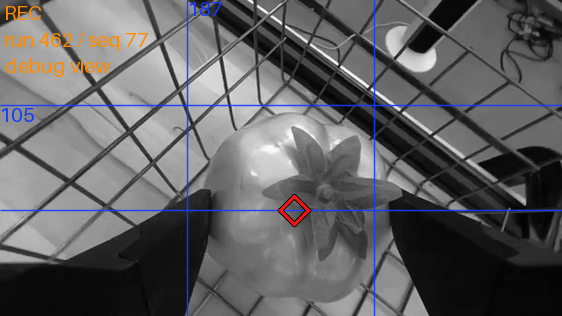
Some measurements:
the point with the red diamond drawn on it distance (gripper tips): 1.3 cm
